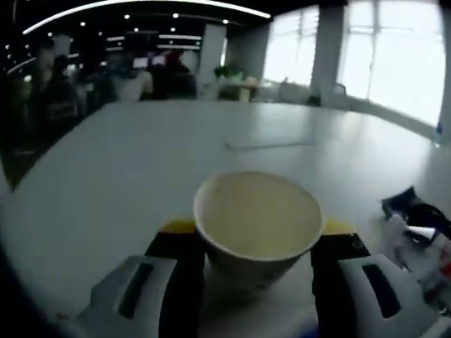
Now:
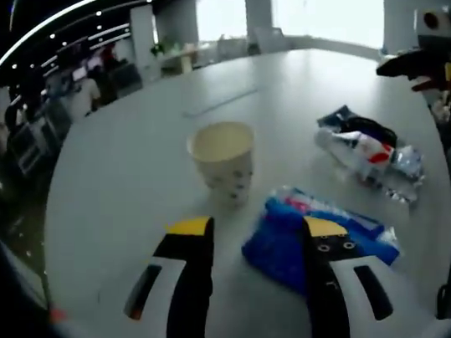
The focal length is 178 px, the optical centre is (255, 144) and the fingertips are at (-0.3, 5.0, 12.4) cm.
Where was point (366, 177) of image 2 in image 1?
[426, 289]
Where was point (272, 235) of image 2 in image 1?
out of view
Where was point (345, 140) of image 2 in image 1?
[418, 235]
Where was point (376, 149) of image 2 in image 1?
out of view
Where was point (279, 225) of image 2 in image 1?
out of view
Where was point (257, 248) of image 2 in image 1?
out of view
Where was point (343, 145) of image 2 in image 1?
[411, 241]
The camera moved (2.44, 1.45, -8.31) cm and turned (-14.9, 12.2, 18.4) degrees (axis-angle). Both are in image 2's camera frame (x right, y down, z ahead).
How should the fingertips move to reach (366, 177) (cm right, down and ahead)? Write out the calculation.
In image 1: (426, 289)
Lens distortion: too large to triangulate
Depth by eye ≈ 19.8 cm
Right of the camera ≈ 14.5 cm
Down from the camera ≈ 4.4 cm
Offset = (right, down, depth) - fingertips = (14.5, 4.4, 19.8) - (-0.3, 5.0, 12.4) = (14.8, -0.6, 7.4) cm
Between the fingers? no
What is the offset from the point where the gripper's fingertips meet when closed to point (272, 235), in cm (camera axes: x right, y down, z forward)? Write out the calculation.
In image 1: out of view, so can't triangulate
Depth by eye ≈ 14.5 cm
Right of the camera ≈ 1.5 cm
Down from the camera ≈ 8.2 cm
Offset = (right, down, depth) - fingertips = (1.5, 8.2, 14.5) - (-0.3, 5.0, 12.4) = (1.8, 3.2, 2.1) cm
Between the fingers? no
